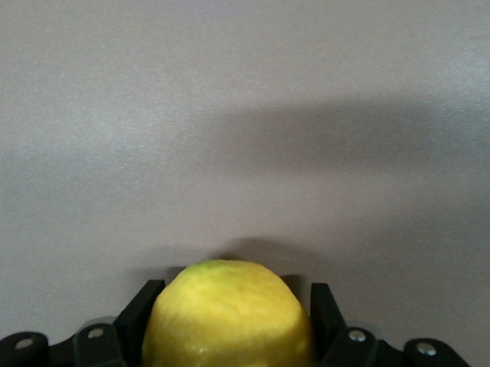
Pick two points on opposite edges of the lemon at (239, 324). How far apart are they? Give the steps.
True size ≈ 5.6 cm
Edge pixels: (148, 324), (309, 324)
Apparent size = 309 − 148 = 161 px
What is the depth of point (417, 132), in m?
0.15
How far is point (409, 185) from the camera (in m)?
0.15
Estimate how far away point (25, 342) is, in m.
0.11
